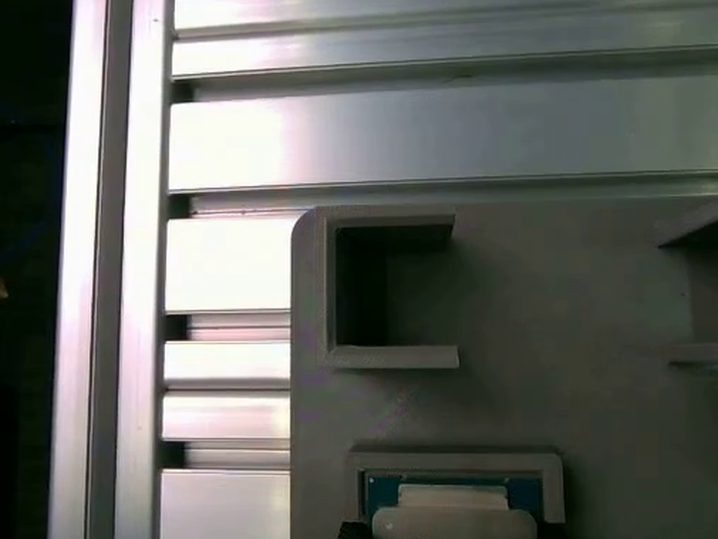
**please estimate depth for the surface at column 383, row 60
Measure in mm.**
181

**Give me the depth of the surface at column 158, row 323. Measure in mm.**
175

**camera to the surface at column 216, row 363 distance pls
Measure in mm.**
173

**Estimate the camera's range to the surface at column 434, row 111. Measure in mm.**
178

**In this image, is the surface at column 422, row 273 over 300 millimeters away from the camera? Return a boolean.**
false

